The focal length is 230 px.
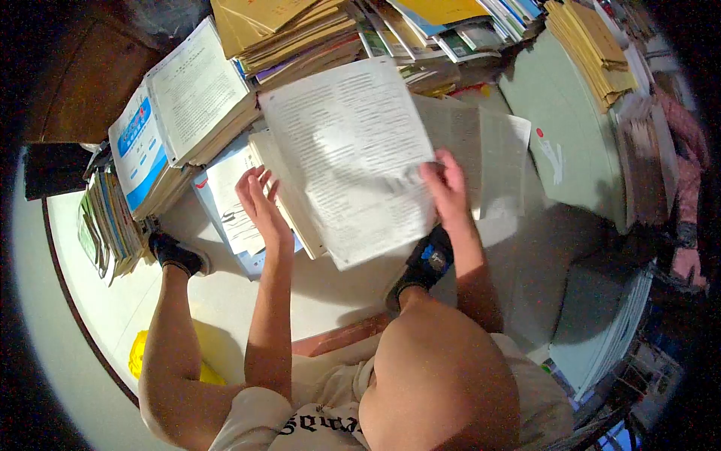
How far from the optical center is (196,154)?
366 mm

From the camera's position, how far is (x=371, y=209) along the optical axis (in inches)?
13.48

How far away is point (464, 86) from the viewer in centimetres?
50.1

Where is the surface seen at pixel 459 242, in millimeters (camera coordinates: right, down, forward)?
(160, 30, 369)

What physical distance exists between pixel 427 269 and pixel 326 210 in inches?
11.77

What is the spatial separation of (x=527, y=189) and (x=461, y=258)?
42.4cm

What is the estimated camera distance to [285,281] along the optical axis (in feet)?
1.207

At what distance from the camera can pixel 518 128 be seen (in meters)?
0.529

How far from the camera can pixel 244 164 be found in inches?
17.44

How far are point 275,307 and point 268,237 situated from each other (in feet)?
0.385

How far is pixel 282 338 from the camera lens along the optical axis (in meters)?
0.344

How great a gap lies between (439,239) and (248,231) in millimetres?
448

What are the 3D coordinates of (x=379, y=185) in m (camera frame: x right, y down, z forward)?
(0.021, -0.058, 0.338)

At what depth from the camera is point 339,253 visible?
1.184 ft

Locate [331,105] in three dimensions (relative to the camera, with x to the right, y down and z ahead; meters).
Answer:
(-0.048, -0.173, 0.300)

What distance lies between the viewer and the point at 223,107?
308mm
